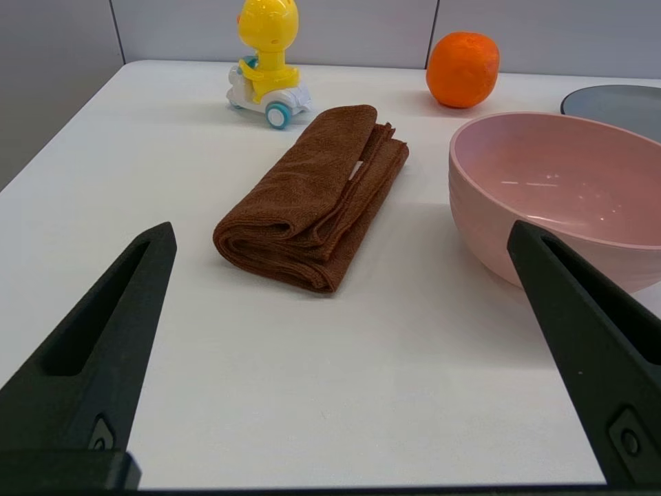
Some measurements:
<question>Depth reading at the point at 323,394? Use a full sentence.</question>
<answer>In this image, the depth of the point at 323,394 is roughly 22.4cm.</answer>
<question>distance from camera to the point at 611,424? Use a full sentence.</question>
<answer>The z-distance from the camera to the point at 611,424 is 8.2cm.</answer>
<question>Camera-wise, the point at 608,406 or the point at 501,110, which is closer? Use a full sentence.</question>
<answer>Measured from the camera, the closer of the point at 608,406 and the point at 501,110 is the point at 608,406.</answer>
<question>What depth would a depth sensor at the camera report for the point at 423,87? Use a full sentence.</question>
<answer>In camera coordinates, the point at 423,87 has a depth of 54.5cm.</answer>
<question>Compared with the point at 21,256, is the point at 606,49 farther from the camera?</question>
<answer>yes</answer>
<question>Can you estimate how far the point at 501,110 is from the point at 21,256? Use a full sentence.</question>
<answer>The point at 501,110 lies at a distance from the point at 21,256 of about 48.1cm.</answer>
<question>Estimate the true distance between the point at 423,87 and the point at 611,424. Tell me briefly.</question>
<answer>The point at 423,87 and the point at 611,424 are 51.9cm apart.</answer>
